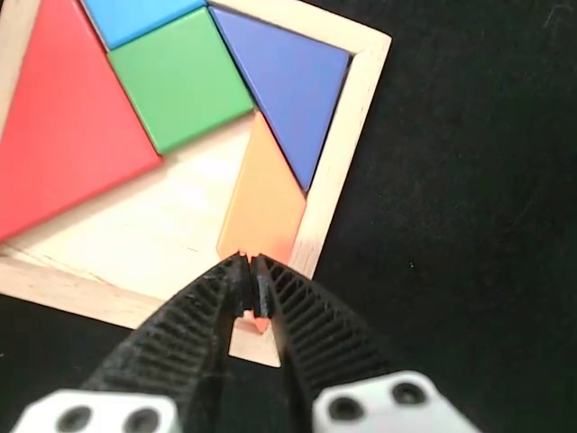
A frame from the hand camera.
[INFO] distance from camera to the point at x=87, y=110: 136 mm.
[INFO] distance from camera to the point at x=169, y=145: 138 mm.
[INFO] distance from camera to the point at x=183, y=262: 149 mm.
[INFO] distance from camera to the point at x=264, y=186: 142 mm.
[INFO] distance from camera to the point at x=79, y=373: 150 mm.
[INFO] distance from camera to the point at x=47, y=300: 144 mm.
